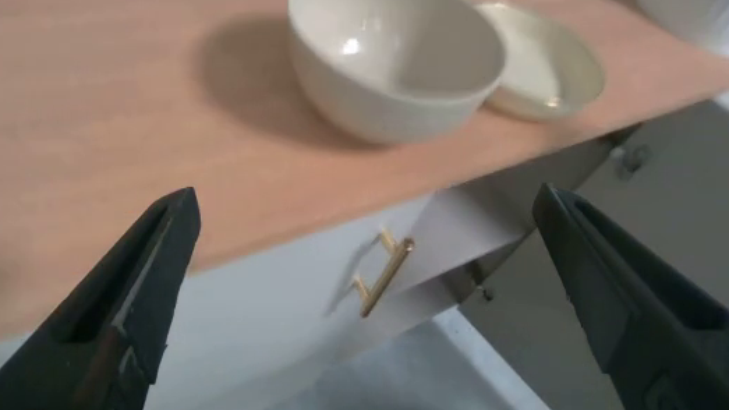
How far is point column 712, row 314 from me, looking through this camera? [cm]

8.5

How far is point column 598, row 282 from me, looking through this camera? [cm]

10.0

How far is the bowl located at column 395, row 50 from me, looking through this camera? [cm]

35.2

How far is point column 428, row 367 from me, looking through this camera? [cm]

102.5

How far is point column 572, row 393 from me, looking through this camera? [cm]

87.1

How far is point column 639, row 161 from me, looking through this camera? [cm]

62.0

